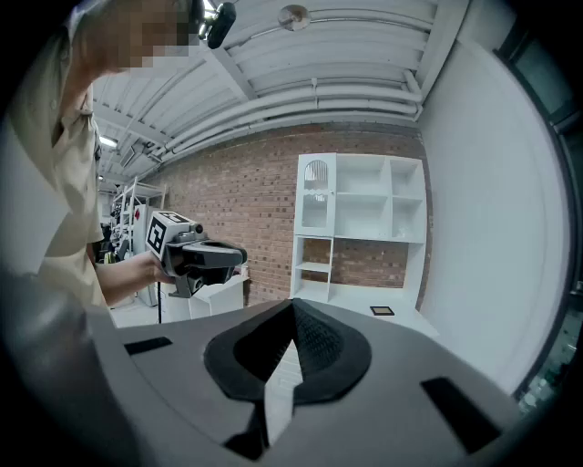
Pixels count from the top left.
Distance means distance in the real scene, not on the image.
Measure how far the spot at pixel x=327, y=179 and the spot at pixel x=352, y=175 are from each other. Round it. I get 14 in.
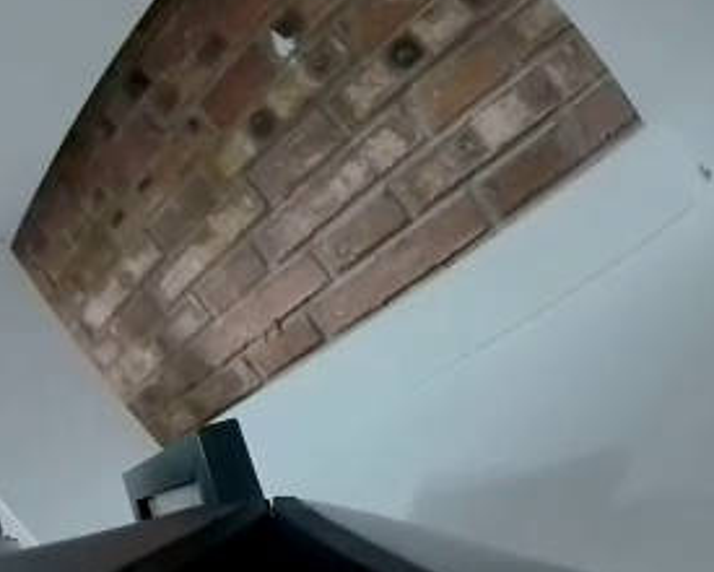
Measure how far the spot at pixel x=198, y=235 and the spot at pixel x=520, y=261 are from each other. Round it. I get 16 in.
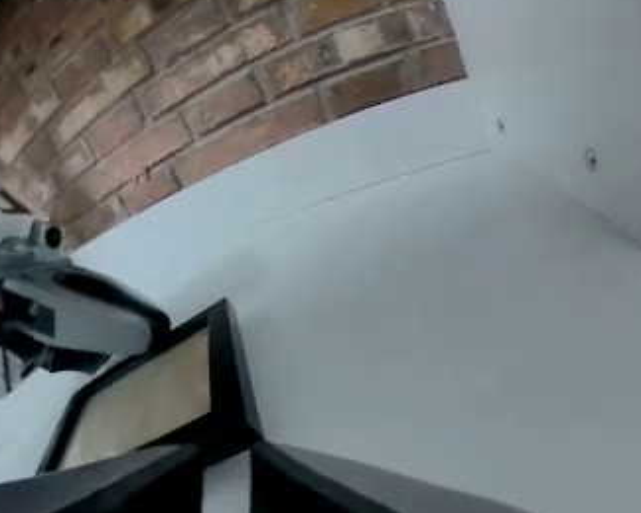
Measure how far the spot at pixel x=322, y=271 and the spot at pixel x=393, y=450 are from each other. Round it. I get 6 in.
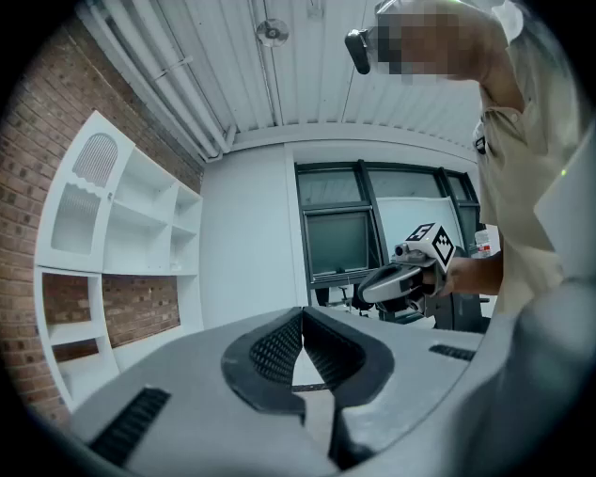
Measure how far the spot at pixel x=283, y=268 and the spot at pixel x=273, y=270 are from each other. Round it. I get 4 in.
